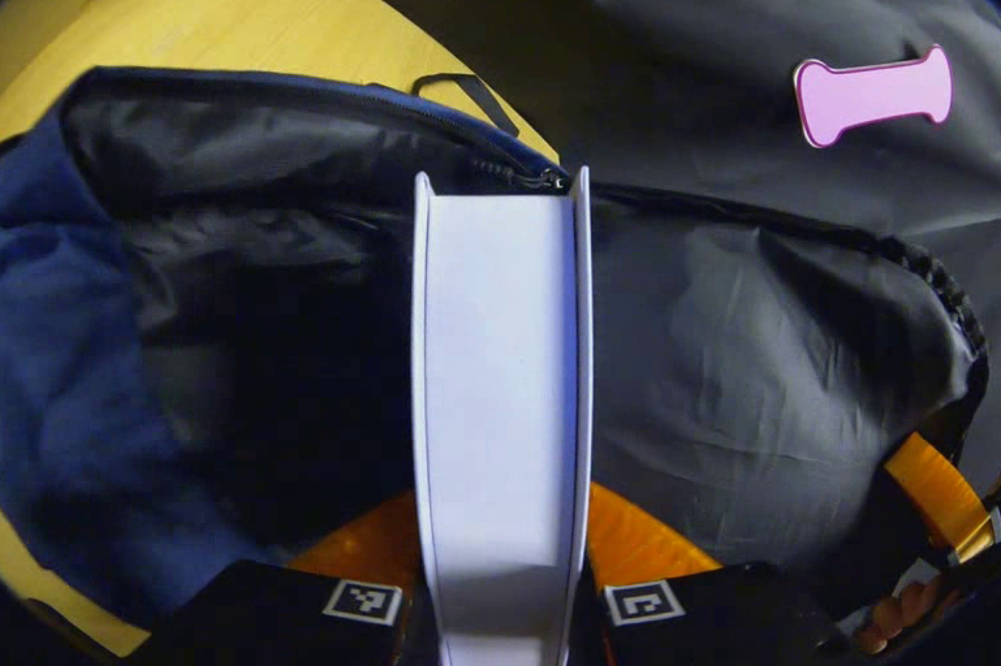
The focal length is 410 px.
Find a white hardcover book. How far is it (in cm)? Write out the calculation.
Position in the image: (503, 409)
Endpoints: (413, 433), (591, 433)
Apparent span = 591 - 413 = 178 px
Physical span ≈ 4.2 cm
Depth = focal length · physical span / apparent span = 410 · 4.2 / 178 = 9.7 cm
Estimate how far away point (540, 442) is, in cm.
9.1
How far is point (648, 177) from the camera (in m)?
0.62
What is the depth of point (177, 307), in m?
0.14
